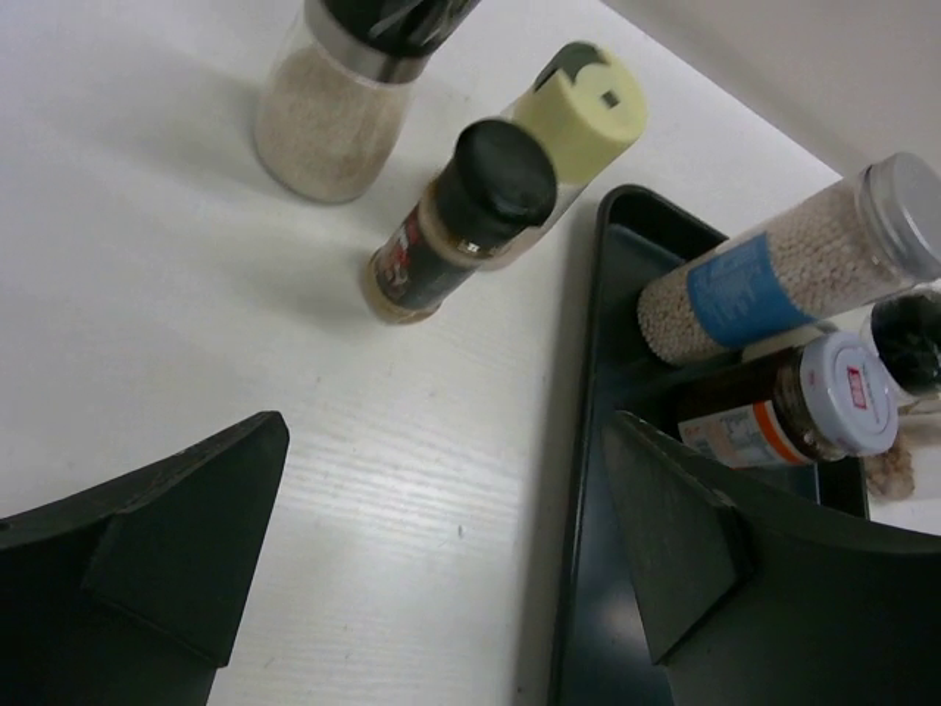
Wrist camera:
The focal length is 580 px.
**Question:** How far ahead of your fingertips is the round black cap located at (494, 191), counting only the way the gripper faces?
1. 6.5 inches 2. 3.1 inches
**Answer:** 2

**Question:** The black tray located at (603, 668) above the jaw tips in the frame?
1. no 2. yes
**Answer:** 1

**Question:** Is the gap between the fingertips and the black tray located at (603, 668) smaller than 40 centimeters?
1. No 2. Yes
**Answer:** 2

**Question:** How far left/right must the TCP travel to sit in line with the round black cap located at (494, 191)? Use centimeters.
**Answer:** Right by 1.6 centimeters

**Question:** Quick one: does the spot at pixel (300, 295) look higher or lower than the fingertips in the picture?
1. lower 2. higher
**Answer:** 2

